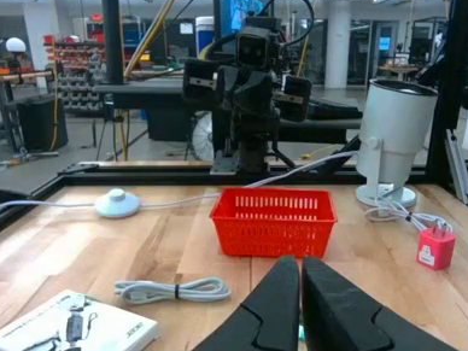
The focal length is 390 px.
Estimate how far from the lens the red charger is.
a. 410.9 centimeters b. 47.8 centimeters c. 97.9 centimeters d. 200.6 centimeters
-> b. 47.8 centimeters
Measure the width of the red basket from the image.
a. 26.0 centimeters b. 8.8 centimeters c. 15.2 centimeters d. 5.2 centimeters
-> c. 15.2 centimeters
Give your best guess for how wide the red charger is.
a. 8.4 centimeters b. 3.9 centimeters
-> b. 3.9 centimeters
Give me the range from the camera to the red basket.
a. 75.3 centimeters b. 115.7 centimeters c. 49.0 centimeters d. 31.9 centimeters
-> c. 49.0 centimeters
